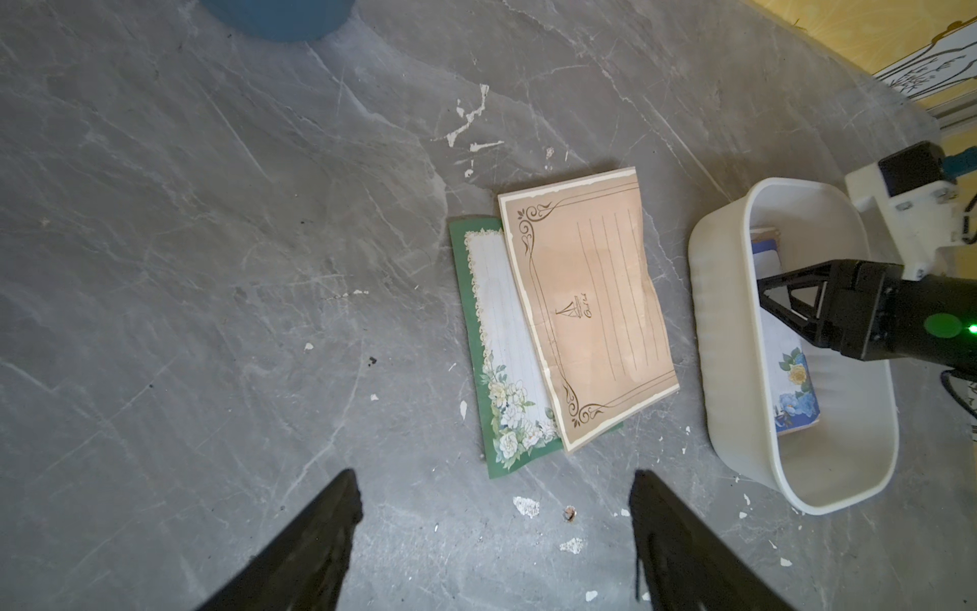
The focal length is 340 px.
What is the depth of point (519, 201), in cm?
25.6
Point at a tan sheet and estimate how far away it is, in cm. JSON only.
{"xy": [575, 245], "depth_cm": 27.1}
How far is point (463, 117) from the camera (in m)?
0.26
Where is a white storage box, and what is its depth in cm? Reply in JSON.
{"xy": [829, 465], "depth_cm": 30.3}
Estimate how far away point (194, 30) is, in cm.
20.4
